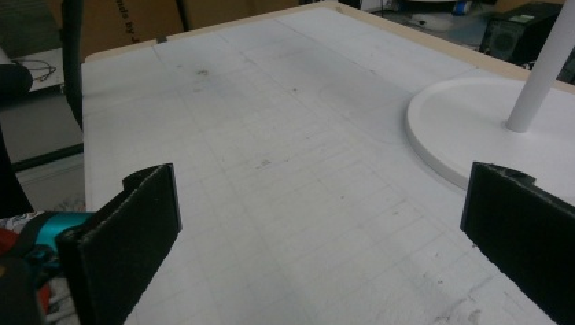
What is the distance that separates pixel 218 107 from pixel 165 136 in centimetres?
7.5

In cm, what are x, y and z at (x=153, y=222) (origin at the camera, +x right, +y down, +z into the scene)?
(-3.3, 1.5, 7.3)

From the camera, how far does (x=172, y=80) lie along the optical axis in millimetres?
443

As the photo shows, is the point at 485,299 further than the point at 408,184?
No

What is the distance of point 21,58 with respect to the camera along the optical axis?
191.4 cm

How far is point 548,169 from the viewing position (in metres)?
0.244

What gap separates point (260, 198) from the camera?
10.07 inches

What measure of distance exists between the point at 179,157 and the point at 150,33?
1388 mm

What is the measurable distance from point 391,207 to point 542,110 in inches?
8.54

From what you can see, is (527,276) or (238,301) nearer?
(527,276)

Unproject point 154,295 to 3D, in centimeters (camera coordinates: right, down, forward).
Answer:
(-8.8, 8.8, 19.7)

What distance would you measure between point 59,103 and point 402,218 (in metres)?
1.981

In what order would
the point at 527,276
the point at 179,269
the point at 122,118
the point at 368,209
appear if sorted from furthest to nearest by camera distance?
the point at 122,118 > the point at 368,209 > the point at 179,269 > the point at 527,276

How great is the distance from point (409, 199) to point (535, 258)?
18.3cm

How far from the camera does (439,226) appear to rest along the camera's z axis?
22.1 cm

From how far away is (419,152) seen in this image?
28.0cm

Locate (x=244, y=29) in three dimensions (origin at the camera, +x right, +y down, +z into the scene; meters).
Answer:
(-0.084, -0.263, 0.586)

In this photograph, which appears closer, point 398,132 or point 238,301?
point 238,301

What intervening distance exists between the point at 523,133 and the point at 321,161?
195 millimetres

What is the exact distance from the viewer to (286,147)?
30.5 centimetres

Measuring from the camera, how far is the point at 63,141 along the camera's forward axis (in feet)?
4.416

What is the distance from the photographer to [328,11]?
637mm

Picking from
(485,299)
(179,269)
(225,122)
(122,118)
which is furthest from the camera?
(122,118)
